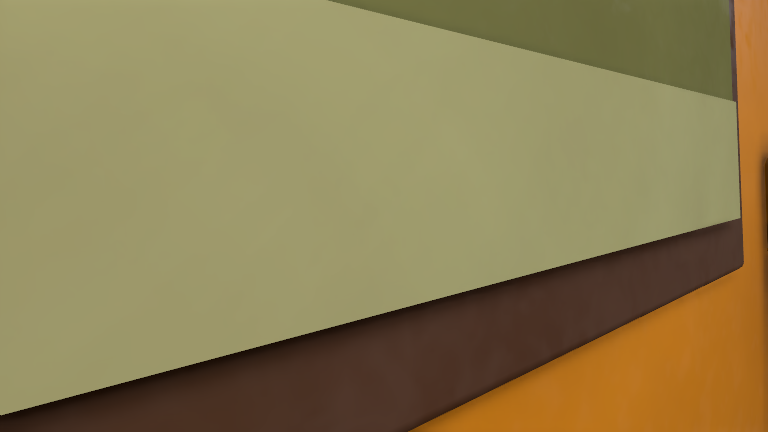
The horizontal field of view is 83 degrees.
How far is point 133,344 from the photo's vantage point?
131 millimetres

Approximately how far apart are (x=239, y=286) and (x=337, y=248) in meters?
0.041

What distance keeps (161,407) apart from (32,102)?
0.103 m

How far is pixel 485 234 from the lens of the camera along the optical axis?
0.229m

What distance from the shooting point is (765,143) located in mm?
657

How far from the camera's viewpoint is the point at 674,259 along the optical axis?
40.9 centimetres

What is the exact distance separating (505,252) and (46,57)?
0.687ft

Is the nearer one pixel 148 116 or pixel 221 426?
pixel 148 116

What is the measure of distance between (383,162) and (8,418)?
5.88 inches

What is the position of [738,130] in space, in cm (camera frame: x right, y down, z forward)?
(43.4, -10.5, 53.0)

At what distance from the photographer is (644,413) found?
1.317ft

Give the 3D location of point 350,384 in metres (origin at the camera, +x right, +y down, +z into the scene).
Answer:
(-0.015, 0.075, 0.193)

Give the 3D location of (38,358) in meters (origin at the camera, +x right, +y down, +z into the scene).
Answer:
(-0.094, 0.039, 0.118)

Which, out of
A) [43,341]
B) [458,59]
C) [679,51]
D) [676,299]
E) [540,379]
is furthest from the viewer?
[676,299]

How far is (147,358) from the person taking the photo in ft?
0.438

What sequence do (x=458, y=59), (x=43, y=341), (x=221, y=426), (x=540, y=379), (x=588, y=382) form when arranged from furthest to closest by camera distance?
(x=588, y=382)
(x=540, y=379)
(x=458, y=59)
(x=221, y=426)
(x=43, y=341)

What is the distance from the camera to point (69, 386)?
12.2 cm

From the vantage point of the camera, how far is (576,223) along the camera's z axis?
28.2 centimetres

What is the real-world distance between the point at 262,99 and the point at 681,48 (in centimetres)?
41.5

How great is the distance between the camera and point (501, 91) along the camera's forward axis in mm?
238

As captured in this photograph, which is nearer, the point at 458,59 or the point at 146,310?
the point at 146,310

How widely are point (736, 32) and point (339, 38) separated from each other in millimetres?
656
